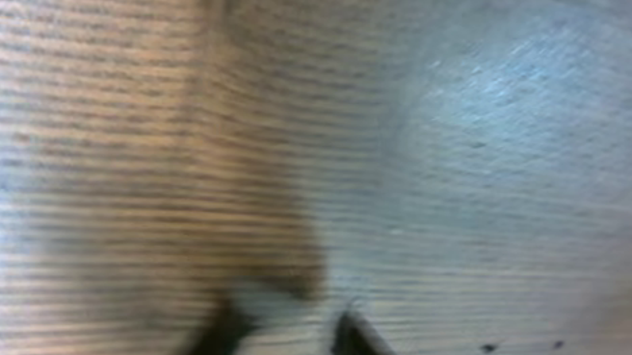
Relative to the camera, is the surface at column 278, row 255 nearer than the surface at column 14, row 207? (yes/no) No
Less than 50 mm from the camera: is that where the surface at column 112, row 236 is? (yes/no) No
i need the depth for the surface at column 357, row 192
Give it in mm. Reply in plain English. 90 mm or so.
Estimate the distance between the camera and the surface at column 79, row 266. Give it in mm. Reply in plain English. About 77 mm.
